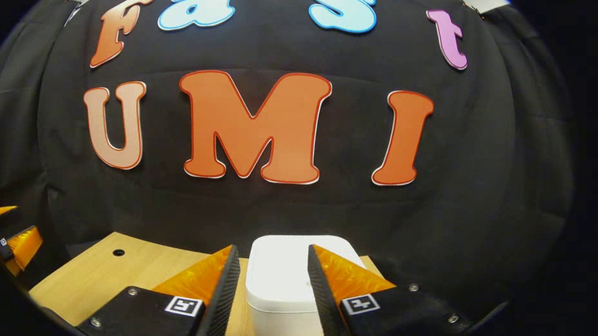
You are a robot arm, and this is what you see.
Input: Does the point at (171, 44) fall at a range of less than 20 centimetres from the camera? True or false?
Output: False
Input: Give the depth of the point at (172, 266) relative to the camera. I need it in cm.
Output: 50.4 centimetres
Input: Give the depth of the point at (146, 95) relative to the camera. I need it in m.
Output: 0.379 metres
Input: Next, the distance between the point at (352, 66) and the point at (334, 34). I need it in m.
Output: 0.101 metres
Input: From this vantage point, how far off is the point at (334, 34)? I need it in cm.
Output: 38.7 centimetres
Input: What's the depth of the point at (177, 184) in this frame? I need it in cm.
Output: 48.2 centimetres
